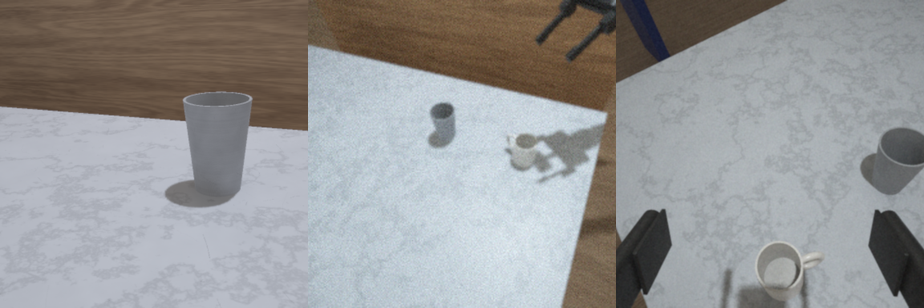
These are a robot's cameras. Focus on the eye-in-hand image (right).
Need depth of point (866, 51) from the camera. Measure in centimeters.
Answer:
75.2 centimeters.
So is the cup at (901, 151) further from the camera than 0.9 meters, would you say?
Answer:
No.
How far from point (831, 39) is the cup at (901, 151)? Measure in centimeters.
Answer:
50.5 centimeters.
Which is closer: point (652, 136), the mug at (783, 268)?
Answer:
The mug at (783, 268).
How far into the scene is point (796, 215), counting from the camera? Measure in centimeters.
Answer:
47.2 centimeters.
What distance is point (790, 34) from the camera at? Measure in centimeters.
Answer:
85.7 centimeters.
